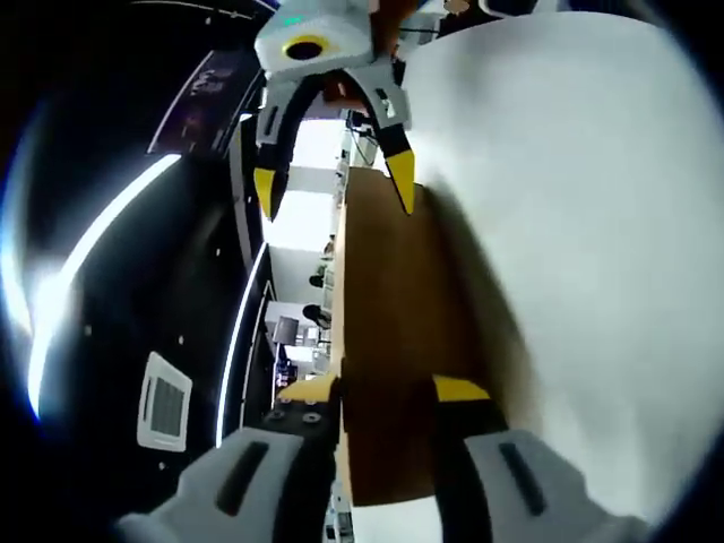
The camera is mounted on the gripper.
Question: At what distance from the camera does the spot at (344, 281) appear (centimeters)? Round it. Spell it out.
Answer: fifteen centimetres

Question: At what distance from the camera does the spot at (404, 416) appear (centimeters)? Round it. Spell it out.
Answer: eleven centimetres

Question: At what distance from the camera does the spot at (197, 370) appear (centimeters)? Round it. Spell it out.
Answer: two hundred forty-nine centimetres

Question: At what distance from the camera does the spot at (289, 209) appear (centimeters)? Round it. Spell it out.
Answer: four hundred eighty-five centimetres

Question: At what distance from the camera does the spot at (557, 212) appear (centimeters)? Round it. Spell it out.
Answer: ten centimetres

